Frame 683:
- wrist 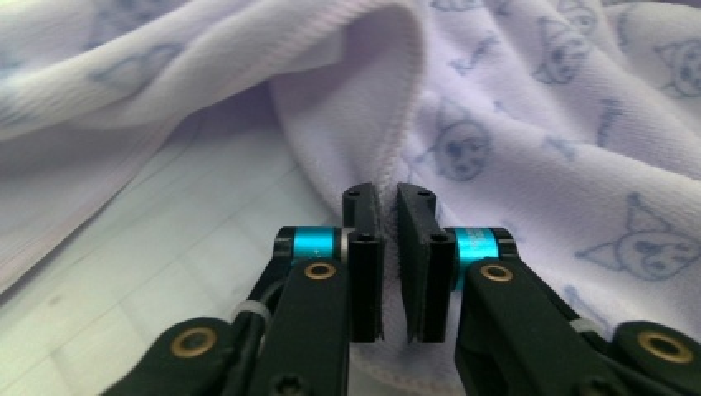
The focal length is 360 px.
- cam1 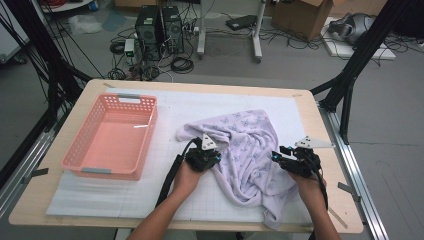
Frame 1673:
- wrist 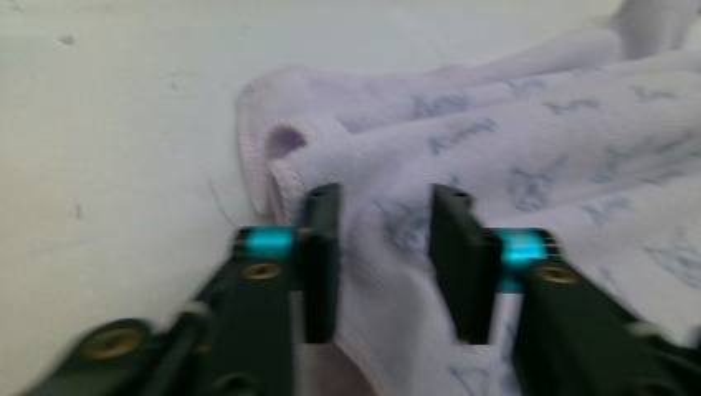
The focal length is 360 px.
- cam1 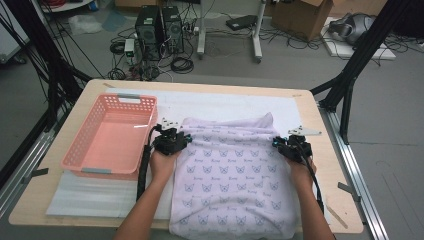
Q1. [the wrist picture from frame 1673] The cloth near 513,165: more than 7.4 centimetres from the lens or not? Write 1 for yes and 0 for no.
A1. 1

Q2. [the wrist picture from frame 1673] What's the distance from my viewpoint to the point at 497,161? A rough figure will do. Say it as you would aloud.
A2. Fourteen centimetres.

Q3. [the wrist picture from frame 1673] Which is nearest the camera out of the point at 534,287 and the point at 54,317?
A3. The point at 534,287.

